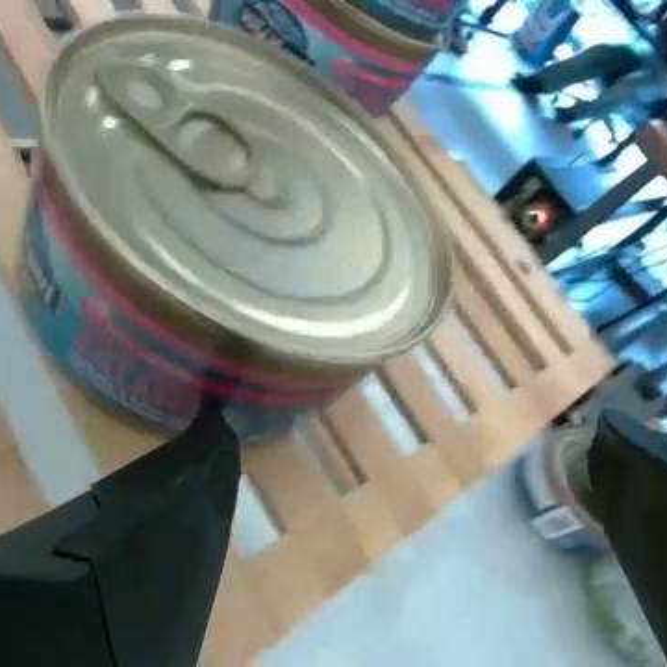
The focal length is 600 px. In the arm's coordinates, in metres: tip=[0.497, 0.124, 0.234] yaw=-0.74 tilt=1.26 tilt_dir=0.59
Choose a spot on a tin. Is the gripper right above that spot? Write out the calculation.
Tin: at (238, 251)
Spot straight below the gripper: (309, 523)
Gap right in the image: about -0.042 m
Gap up in the image: about 0.020 m
Image right, in the arm's axes = (cos(yaw), sin(yaw)) = (cos(-0.74), sin(-0.74)) = (0.738, -0.674)
Image up, in the arm's axes = (-sin(yaw), cos(yaw)) = (0.674, 0.738)
Move = gap right * image right + gap up * image up = -0.042 * (0.738, -0.674) + 0.020 * (0.674, 0.738) = (-0.018, 0.043) m
Goal = tip + move = (0.497, 0.124) + (-0.018, 0.043) = (0.479, 0.167) m
Length of the move = sqrt((-0.018)^2 + 0.043^2) = 0.047 m
Lined up (within 0.02 m)? 0.047 >= 0.02, so no
